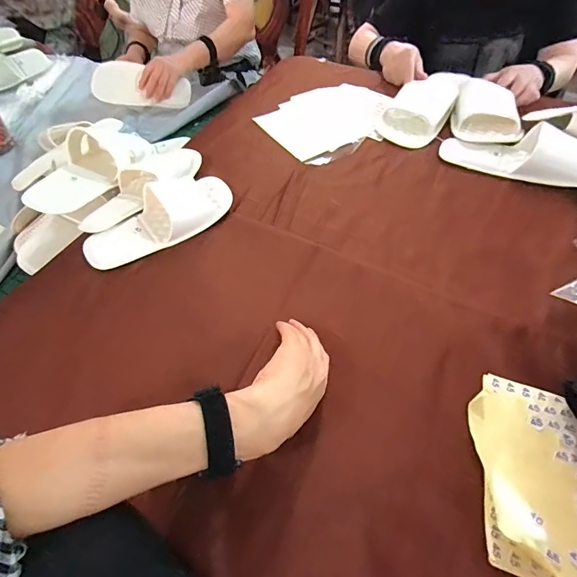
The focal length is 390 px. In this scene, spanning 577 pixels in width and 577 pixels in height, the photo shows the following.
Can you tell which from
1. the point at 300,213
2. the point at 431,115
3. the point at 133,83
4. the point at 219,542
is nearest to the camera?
the point at 219,542

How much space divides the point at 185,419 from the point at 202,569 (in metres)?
0.14

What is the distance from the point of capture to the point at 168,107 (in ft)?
3.08

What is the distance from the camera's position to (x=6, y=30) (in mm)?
1029

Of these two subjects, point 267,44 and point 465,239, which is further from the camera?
point 267,44

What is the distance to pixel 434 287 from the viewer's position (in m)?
0.51

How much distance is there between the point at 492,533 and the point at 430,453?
0.07 metres

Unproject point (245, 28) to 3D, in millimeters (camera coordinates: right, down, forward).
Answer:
(-115, -692, 976)

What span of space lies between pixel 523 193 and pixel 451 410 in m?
0.39

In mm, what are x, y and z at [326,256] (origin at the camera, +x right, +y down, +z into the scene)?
(49, -47, 544)

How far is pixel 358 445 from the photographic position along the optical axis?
1.276ft

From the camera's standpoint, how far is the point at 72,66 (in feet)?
3.48

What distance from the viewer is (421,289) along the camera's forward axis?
50.3 cm

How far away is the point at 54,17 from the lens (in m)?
1.42

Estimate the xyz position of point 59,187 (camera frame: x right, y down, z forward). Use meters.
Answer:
(-0.355, -0.156, 0.553)

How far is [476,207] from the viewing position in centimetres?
60.5

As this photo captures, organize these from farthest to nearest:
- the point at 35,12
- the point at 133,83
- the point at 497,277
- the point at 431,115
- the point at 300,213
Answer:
the point at 35,12 → the point at 133,83 → the point at 431,115 → the point at 300,213 → the point at 497,277

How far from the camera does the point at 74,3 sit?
1.49 meters

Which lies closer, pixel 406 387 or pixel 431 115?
pixel 406 387

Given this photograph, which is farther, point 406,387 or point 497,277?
point 497,277

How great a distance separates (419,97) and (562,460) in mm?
624

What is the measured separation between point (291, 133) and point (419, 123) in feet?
0.76

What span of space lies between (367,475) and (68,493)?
0.25 meters
